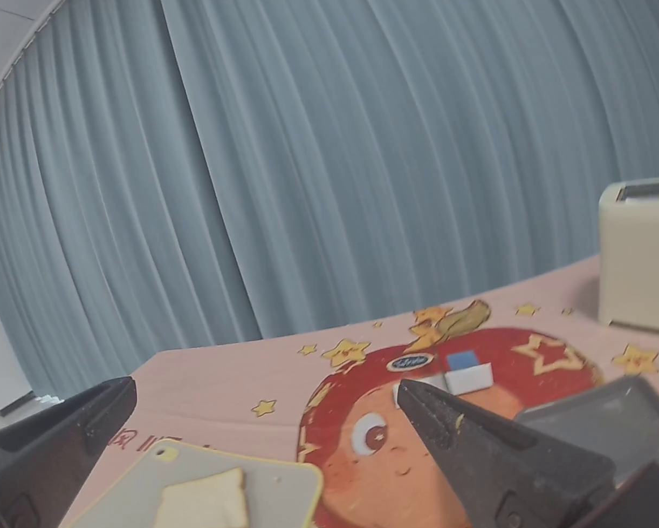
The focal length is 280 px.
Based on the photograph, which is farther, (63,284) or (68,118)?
(63,284)

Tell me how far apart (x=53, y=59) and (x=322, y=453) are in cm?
231.4

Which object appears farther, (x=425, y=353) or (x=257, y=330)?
(x=257, y=330)

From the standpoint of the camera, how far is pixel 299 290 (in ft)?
3.59

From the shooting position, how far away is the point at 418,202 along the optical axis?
38.51 inches

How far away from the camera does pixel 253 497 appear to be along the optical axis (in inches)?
9.03

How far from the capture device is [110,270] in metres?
1.24

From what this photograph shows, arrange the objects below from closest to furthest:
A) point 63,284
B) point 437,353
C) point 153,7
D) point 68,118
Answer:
point 437,353 < point 153,7 < point 68,118 < point 63,284

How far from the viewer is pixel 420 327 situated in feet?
1.61

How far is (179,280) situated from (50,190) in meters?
1.13

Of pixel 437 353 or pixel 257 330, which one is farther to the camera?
pixel 257 330

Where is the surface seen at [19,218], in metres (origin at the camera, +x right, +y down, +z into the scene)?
(-2.222, -0.307, 1.242)

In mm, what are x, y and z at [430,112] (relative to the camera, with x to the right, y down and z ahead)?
(367, -510, 888)

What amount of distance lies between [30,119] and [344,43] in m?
2.04

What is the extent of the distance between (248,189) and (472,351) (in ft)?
3.08

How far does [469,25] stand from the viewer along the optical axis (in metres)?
0.78

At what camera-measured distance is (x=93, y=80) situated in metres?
0.94

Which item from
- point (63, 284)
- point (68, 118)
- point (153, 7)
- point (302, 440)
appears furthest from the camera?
point (63, 284)

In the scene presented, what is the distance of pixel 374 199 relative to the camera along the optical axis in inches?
39.45

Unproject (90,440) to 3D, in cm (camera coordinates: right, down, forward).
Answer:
(-6.5, 5.3, 5.5)

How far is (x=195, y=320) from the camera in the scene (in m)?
1.22

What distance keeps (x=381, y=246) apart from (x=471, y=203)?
1.187ft

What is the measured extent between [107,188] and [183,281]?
0.65m
